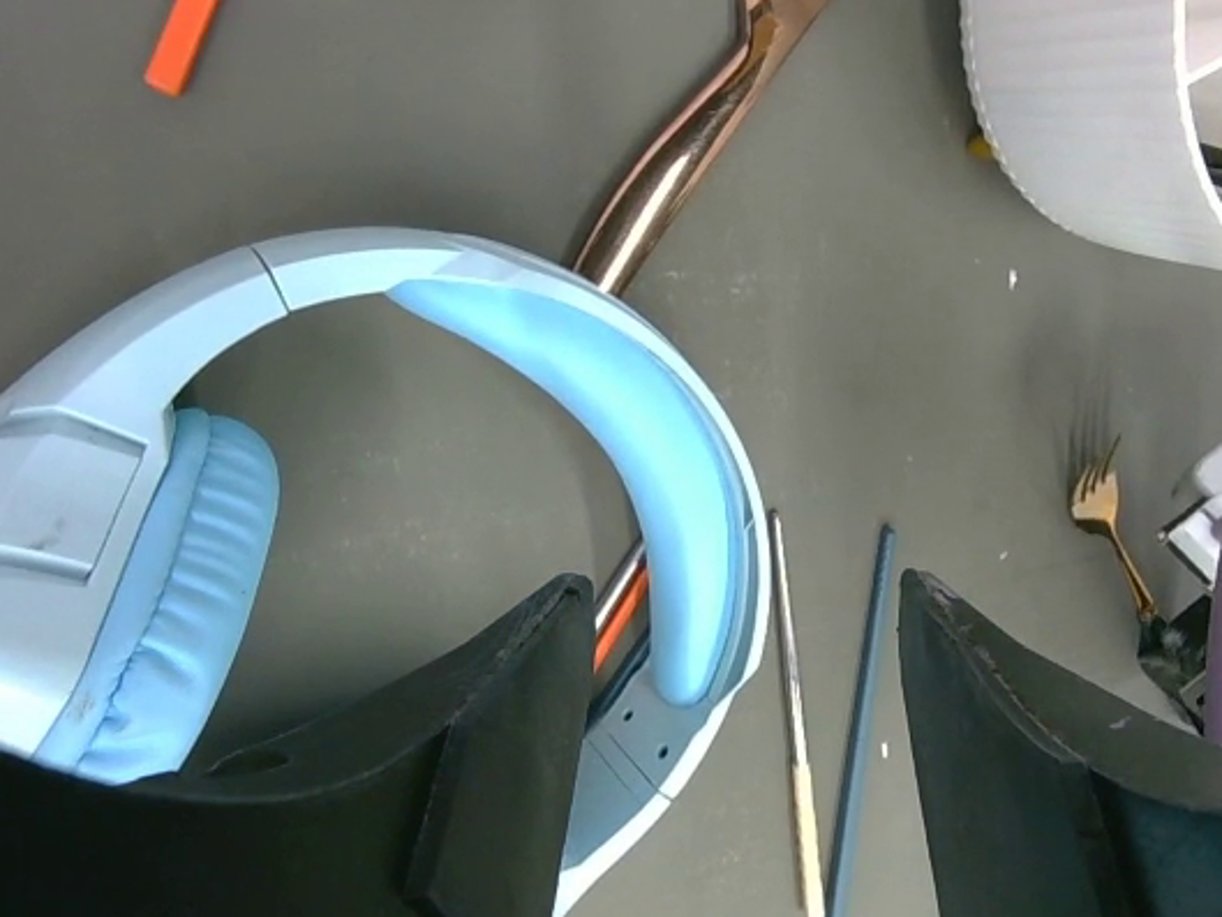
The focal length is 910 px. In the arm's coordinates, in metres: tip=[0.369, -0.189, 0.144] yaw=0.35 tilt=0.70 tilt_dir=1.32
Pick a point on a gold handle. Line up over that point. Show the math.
Gold handle: pixel (657, 188)
Going straight down, the gripper lands at: (558, 422)
Error right in the image ≈ 0.029 m
Error up in the image ≈ 0.064 m
Image right, in the arm's axes = (cos(yaw), sin(yaw)) = (cos(0.35), sin(0.35)) = (0.939, 0.343)
Image up, in the arm's axes = (-sin(yaw), cos(yaw)) = (-0.343, 0.939)
Move = error right × image right + error up × image up = 0.029 × (0.939, 0.343) + 0.064 × (-0.343, 0.939) = (0.005, 0.070) m
Goal = tip + move = (0.369, -0.189) + (0.005, 0.070) = (0.374, -0.119) m
Distance to move = √(0.005² + 0.070²) = 0.070 m
Already lined up (within 0.02 m)? 0.070 ≥ 0.02, so no
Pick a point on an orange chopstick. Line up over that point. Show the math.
Orange chopstick: pixel (195, 8)
Going straight down, the gripper lands at: (558, 422)
Error right in the image ≈ -0.074 m
Error up in the image ≈ 0.101 m
Image right, in the arm's axes = (cos(yaw), sin(yaw)) = (cos(0.35), sin(0.35)) = (0.939, 0.343)
Image up, in the arm's axes = (-sin(yaw), cos(yaw)) = (-0.343, 0.939)
Move = error right × image right + error up × image up = -0.074 × (0.939, 0.343) + 0.101 × (-0.343, 0.939) = (-0.104, 0.069) m
Goal = tip + move = (0.369, -0.189) + (-0.104, 0.069) = (0.265, -0.120) m
Distance to move = √((-0.104)² + 0.069²) = 0.125 m
Already lined up (within 0.02 m)? 0.125 ≥ 0.02, so no
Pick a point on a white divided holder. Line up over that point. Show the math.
White divided holder: pixel (1128, 42)
Going straight down, the gripper lands at: (558, 422)
Error right in the image ≈ 0.110 m
Error up in the image ≈ 0.094 m
Image right, in the arm's axes = (cos(yaw), sin(yaw)) = (cos(0.35), sin(0.35)) = (0.939, 0.343)
Image up, in the arm's axes = (-sin(yaw), cos(yaw)) = (-0.343, 0.939)
Move = error right × image right + error up × image up = 0.110 × (0.939, 0.343) + 0.094 × (-0.343, 0.939) = (0.071, 0.126) m
Goal = tip + move = (0.369, -0.189) + (0.071, 0.126) = (0.440, -0.063) m
Distance to move = √(0.071² + 0.126²) = 0.145 m
Already lined up (within 0.02 m)? 0.145 ≥ 0.02, so no
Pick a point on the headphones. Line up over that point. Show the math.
Headphones: pixel (132, 504)
Going straight down, the gripper lands at: (558, 422)
Error right in the image ≈ -0.092 m
Error up in the image ≈ 0.012 m (as if seen from straight overhead; perspective puts the point's pixel below the landing spot)
Image right, in the arm's axes = (cos(yaw), sin(yaw)) = (cos(0.35), sin(0.35)) = (0.939, 0.343)
Image up, in the arm's axes = (-sin(yaw), cos(yaw)) = (-0.343, 0.939)
Move = error right × image right + error up × image up = -0.092 × (0.939, 0.343) + 0.012 × (-0.343, 0.939) = (-0.091, -0.020) m
Goal = tip + move = (0.369, -0.189) + (-0.091, -0.020) = (0.278, -0.209) m
Distance to move = √((-0.091)² + (-0.020)²) = 0.093 m
Already lined up (within 0.02 m)? 0.093 ≥ 0.02, so no
